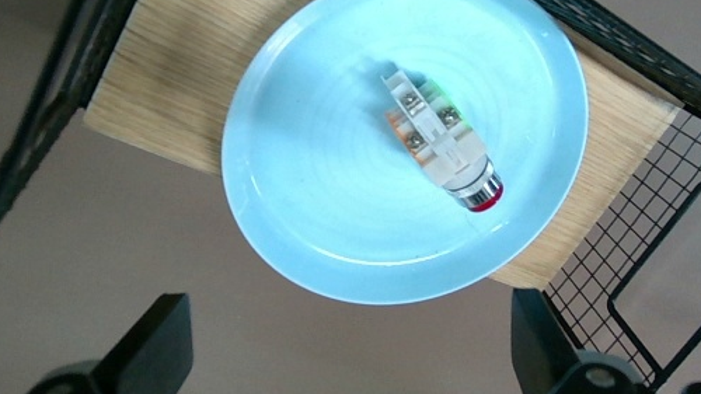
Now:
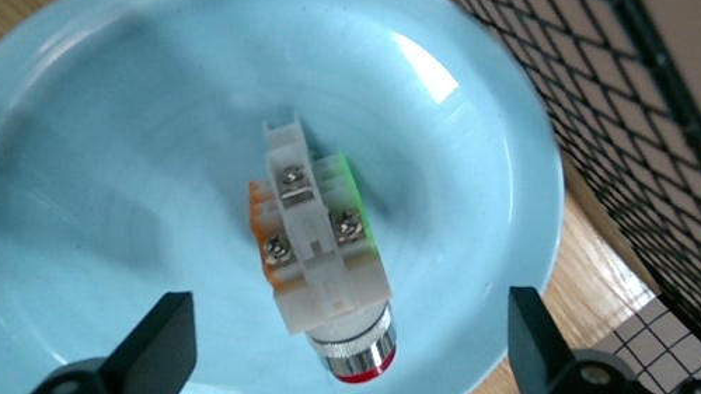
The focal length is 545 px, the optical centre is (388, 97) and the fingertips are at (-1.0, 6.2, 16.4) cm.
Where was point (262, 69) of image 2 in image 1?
[370, 46]
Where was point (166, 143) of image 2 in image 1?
[330, 107]
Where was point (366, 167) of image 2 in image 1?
[449, 83]
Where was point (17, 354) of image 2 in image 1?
[291, 247]
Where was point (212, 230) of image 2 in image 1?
[371, 150]
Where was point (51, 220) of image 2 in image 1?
[284, 170]
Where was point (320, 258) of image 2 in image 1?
[439, 139]
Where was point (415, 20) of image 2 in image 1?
out of view
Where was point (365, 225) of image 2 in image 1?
[458, 113]
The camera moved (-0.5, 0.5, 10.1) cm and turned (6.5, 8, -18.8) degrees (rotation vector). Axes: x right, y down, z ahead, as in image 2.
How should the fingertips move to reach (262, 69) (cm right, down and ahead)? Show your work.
Match in image 1: (370, 46)
Lens distortion: small
Without the rotation = (370, 46) rotated by (-6.5, -8, 18.8) degrees = (302, 91)
Shift in x = 302 - 262 = 40 px
Pixels from centre = 302 - 388 = -86 px
Depth = (focal length · move right - pixels from centre · move ahead) / shift = (545 · (-0.5) - (-86) · 10.1) / 40 = (-272.5 - (-868.6)) / 40 = 596.1 / 40 = 14.9 cm
Right of the camera = (x - centre x) · depth / focal length = (262 - 388) · 14.9 / 545 = -3.4 cm
Down from the camera = (y - centre y) · depth / focal length = (69 - 97) · 14.9 / 545 = -0.8 cm
Offset = (right, down, depth) - fingertips = (-3.4, -0.8, 14.9) - (-1.0, 6.2, 16.4) = (-2.4, -7.0, -1.5) cm
Between the fingers? no
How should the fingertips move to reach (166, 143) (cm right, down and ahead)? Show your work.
Match in image 1: (330, 107)
Lens distortion: small
Without the rotation = (330, 107) rotated by (-6.5, -8, 18.8) degrees = (242, 137)
Shift in x = 242 - 166 = 76 px
Pixels from centre = 242 - 388 = -146 px
Depth = (focal length · move right - pixels from centre · move ahead) / shift = (545 · (-0.5) - (-146) · 10.1) / 76 = (-272.5 - (-1474.6)) / 76 = 1202.1 / 76 = 15.8 cm
Right of the camera = (x - centre x) · depth / focal length = (166 - 388) · 15.8 / 545 = -6.4 cm
Down from the camera = (y - centre y) · depth / focal length = (143 - 97) · 15.8 / 545 = 1.3 cm
Offset = (right, down, depth) - fingertips = (-6.4, 1.3, 15.8) - (-1.0, 6.2, 16.4) = (-5.4, -4.9, -0.6) cm
Between the fingers? no
